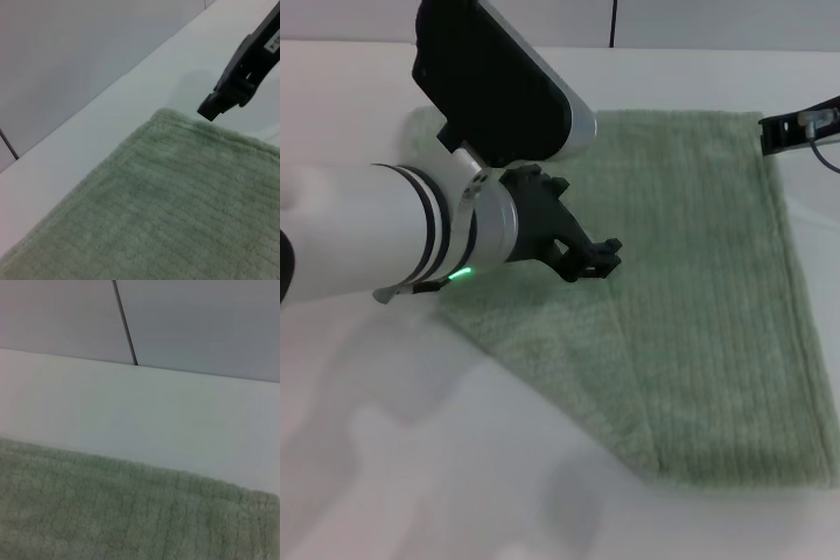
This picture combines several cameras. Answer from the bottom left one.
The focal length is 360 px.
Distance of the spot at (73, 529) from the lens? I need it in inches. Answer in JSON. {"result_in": 9.9}
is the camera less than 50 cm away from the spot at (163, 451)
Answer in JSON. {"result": true}
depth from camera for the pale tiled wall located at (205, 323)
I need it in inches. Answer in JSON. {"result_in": 10.9}
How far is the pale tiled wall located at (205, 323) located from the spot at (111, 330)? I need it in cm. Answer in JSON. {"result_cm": 8.5}
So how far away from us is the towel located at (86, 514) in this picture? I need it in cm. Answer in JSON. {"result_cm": 25.6}
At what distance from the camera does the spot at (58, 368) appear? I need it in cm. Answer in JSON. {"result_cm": 36.0}
